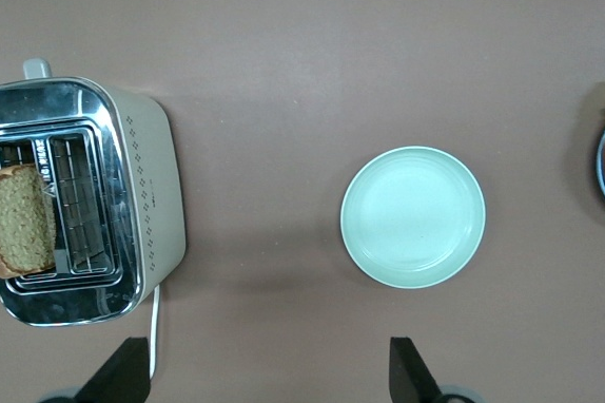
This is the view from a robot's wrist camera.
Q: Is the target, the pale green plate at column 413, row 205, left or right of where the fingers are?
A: right
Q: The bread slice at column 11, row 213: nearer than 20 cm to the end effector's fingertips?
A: nope
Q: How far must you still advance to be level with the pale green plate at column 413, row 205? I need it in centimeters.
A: 41.4 cm
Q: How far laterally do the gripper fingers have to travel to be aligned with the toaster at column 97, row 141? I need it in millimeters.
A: 184 mm to the left
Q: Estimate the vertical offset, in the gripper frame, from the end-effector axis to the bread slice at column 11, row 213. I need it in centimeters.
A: 2.2 cm up
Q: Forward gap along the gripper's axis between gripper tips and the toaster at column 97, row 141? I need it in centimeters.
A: 23.9 cm
